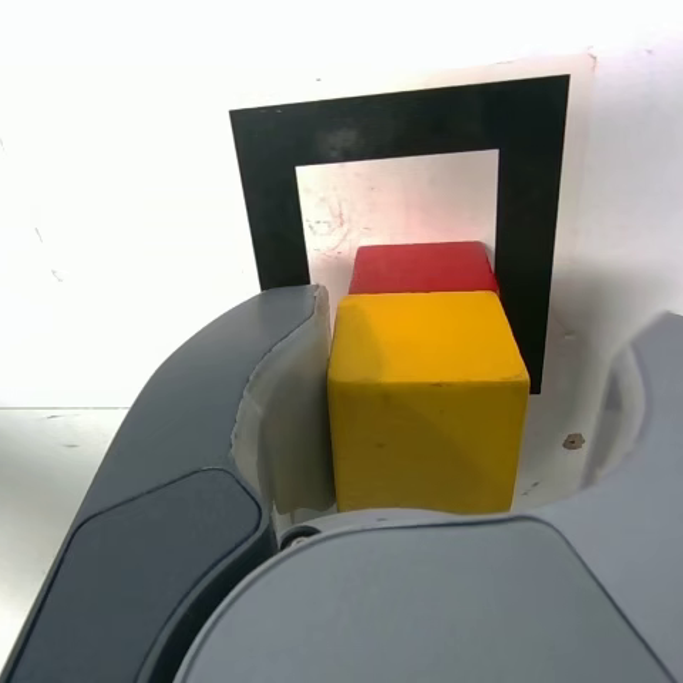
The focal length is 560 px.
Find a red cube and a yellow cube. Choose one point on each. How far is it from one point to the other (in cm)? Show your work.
Red cube: at (421, 266), depth ≈ 16.6 cm
Yellow cube: at (429, 401), depth ≈ 11.4 cm
Difference across the image ≈ 3.6 cm
Depth difference = 16.6 - 11.4 = 5.2 cm
Distance = sqrt(difference across the image^2 + depth difference^2) = sqrt(3.6^2 + 5.2^2) = 6.3 cm
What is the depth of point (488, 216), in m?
0.173
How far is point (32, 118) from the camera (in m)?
0.176
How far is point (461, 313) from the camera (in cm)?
13.2
